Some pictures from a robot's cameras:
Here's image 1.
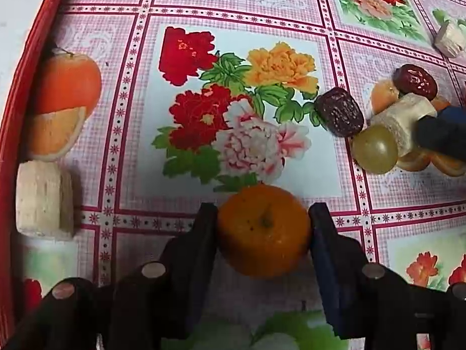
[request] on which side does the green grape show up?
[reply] right
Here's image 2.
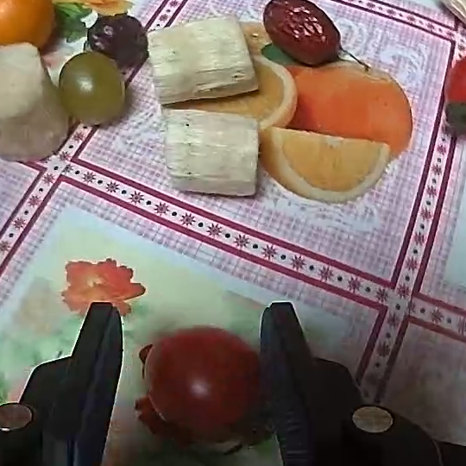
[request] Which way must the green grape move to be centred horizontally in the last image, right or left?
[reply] right
